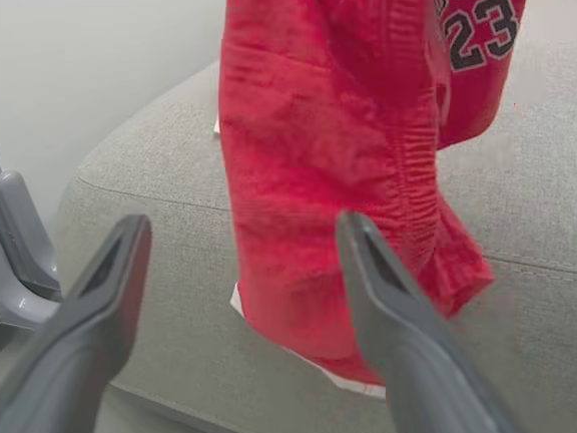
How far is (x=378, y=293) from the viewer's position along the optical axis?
0.079 metres

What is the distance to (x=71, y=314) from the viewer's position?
3.11 inches

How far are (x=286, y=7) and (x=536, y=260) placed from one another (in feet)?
0.709

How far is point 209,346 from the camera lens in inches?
15.74

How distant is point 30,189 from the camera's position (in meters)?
0.699

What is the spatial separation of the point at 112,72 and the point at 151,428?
57.7 cm

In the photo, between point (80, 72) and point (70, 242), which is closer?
point (70, 242)

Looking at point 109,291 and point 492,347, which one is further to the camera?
point 492,347

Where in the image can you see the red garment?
[317, 98]

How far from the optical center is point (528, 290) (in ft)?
0.952

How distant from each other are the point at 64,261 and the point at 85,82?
433 millimetres

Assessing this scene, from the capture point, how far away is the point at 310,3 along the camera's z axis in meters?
0.160

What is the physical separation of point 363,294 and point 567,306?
0.248m

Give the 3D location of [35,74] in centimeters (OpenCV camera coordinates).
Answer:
(-36.1, -20.3, 67.0)

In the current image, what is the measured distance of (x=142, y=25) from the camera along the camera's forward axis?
2.907ft

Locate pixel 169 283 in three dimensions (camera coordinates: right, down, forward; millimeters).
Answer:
(-93, 52, 384)

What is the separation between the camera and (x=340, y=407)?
371mm
